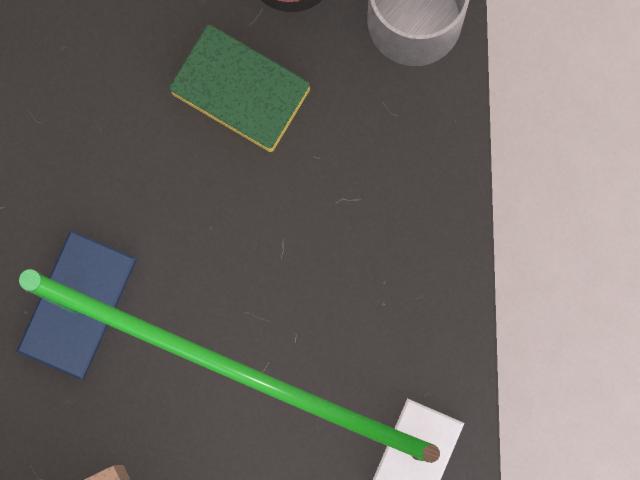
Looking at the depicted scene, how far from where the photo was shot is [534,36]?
2.648m

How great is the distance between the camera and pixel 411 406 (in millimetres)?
1671

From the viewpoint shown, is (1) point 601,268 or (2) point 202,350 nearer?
(2) point 202,350

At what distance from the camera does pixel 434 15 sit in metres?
1.715

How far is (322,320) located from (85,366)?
198mm

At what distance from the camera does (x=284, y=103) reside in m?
1.687

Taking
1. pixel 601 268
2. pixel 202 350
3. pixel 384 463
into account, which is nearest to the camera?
pixel 202 350

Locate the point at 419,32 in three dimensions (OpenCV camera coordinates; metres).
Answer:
(0.083, -0.173, 1.713)

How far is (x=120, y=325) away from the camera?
148.2cm

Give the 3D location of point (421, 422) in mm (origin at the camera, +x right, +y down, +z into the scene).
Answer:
(82, 148, 1670)

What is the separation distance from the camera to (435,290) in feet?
5.563

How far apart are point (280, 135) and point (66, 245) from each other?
0.648 ft

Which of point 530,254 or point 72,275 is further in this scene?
point 530,254

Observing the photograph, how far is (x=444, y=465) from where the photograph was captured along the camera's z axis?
65.62 inches

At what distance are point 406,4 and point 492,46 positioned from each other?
37.21 inches

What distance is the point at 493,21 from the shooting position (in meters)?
2.651

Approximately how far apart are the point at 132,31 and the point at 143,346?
26.4 cm
